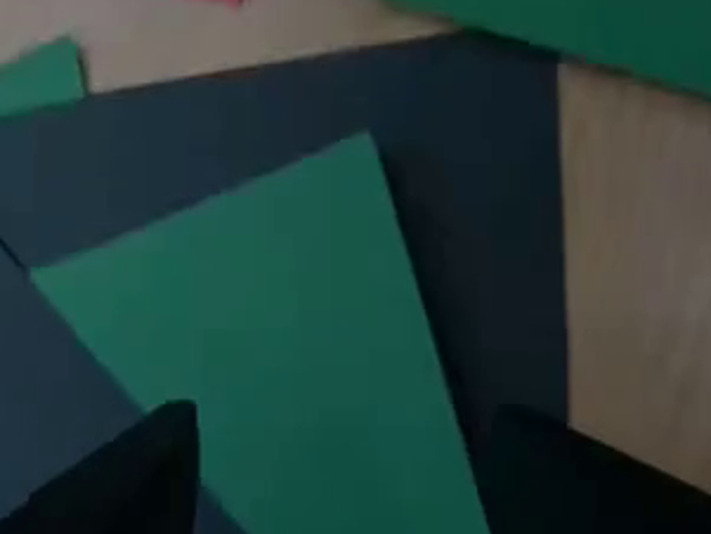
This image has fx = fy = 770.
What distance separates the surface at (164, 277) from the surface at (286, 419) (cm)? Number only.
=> 4.2
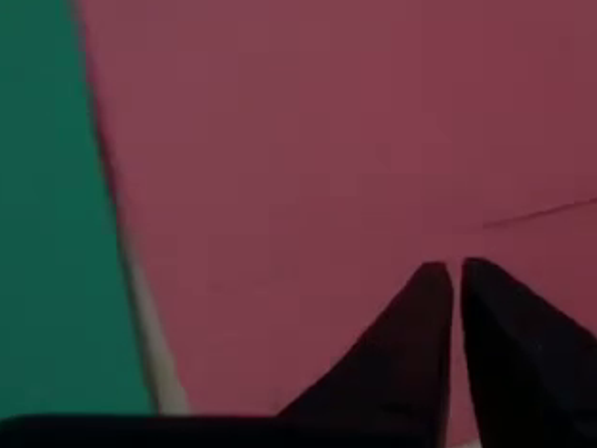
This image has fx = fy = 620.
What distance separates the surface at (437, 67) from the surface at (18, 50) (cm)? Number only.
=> 13.3
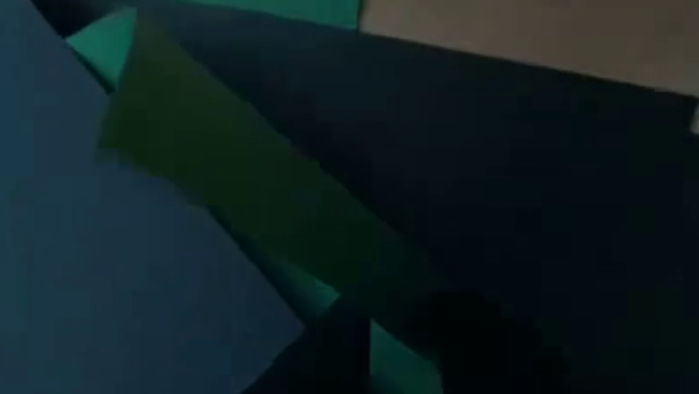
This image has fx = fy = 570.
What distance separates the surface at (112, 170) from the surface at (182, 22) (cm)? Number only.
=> 4.1
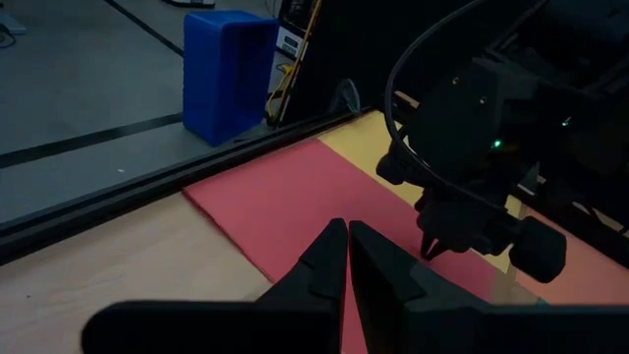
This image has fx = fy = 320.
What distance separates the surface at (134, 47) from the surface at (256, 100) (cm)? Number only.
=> 106.5
